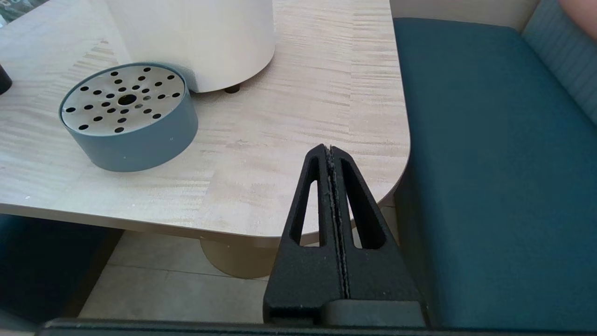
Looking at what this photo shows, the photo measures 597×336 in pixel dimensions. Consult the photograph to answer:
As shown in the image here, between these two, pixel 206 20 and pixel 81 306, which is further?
pixel 81 306

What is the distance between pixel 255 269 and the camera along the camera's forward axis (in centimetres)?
99.4

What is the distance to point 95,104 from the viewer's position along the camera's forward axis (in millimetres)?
296

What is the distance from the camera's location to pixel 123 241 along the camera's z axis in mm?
1051

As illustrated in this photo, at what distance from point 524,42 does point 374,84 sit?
105.0 centimetres

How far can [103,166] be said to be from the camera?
0.980ft

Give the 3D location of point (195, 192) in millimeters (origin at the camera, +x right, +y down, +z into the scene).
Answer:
(-99, 22, 286)

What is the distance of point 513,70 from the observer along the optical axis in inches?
38.11

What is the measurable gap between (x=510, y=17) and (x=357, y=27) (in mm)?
1059

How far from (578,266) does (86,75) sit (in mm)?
882

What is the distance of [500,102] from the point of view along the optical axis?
0.863 metres

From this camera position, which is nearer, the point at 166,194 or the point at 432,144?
the point at 166,194

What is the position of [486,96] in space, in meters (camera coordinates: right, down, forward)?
(0.548, -0.216, 0.879)

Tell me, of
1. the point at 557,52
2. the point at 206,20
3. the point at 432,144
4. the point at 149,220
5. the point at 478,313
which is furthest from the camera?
the point at 557,52

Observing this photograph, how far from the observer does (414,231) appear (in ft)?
2.246

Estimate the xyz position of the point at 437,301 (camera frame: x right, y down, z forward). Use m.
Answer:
(0.249, 0.238, 0.543)

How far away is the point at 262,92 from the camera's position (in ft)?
1.283

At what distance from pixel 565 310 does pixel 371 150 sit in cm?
48.4

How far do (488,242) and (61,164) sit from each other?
0.689 m

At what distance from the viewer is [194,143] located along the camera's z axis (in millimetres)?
330

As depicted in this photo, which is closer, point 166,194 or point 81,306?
point 166,194

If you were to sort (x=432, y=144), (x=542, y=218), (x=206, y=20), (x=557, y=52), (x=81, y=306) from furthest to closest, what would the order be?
(x=557, y=52)
(x=81, y=306)
(x=432, y=144)
(x=542, y=218)
(x=206, y=20)

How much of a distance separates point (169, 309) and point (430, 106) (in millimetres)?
978
